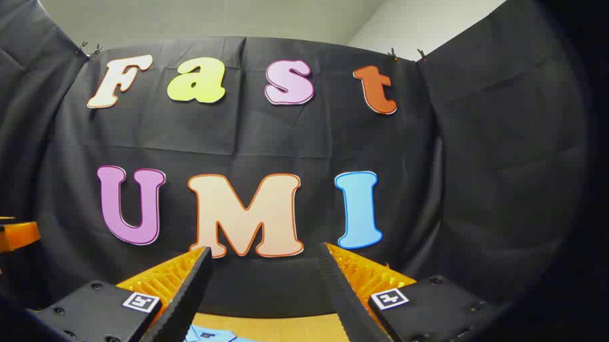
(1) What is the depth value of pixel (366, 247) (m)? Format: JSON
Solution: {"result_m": 0.698}
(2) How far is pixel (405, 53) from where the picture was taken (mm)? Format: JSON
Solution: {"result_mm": 1926}
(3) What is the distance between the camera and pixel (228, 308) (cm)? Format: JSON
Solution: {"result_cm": 55.4}
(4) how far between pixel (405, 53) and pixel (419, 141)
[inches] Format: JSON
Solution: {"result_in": 70.6}
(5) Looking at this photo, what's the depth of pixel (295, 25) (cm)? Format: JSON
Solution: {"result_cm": 280.4}
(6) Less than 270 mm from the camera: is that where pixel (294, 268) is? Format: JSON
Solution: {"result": false}
